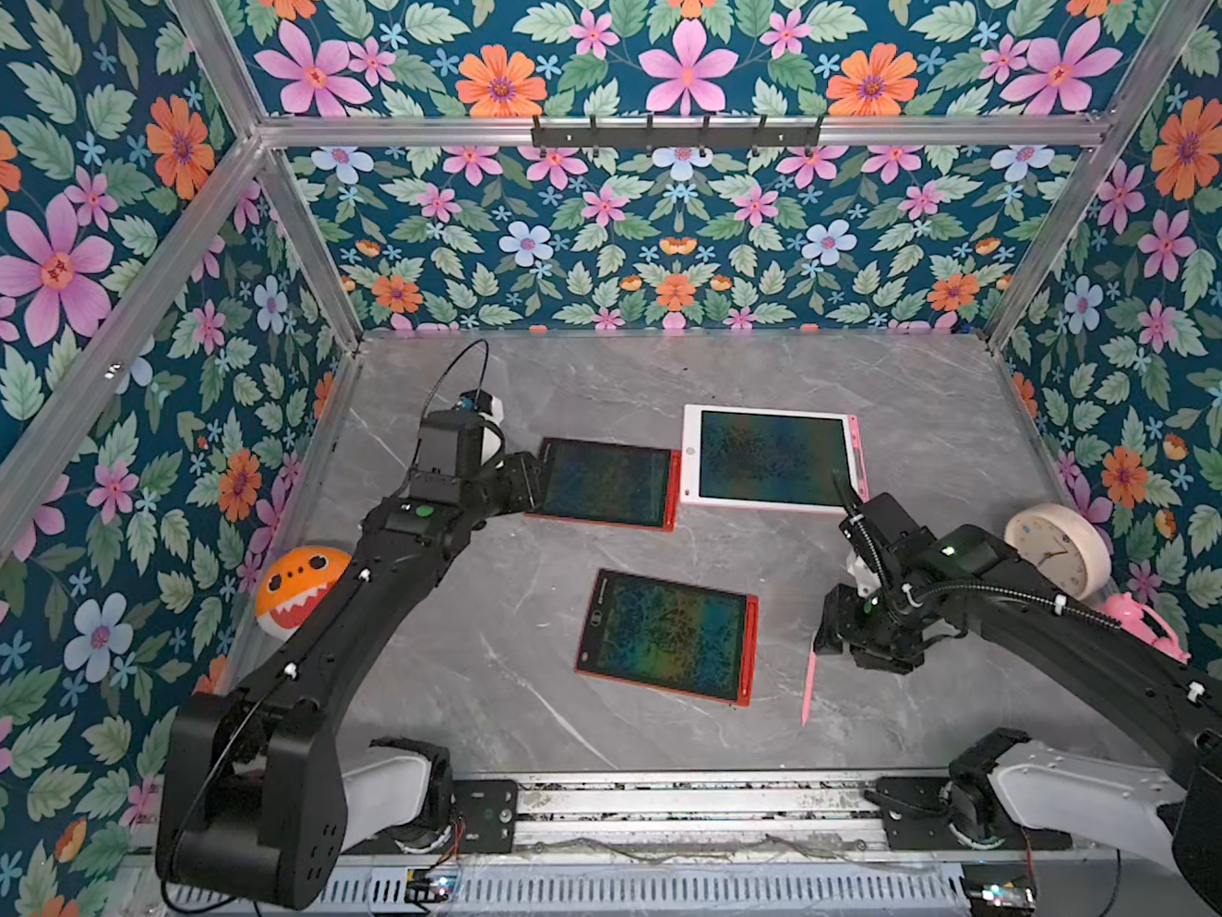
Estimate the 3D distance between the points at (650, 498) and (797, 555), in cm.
22.6
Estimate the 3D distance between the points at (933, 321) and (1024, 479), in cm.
34.7
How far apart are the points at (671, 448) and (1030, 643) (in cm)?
61.5
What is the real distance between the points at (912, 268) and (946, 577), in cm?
72.4
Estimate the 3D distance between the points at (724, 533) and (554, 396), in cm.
37.0
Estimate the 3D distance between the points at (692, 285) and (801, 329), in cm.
23.0
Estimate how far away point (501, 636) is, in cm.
89.1
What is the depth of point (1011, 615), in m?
0.535
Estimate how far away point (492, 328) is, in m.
1.256
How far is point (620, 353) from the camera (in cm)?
121.6
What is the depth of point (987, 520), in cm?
99.8
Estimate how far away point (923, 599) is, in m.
0.588
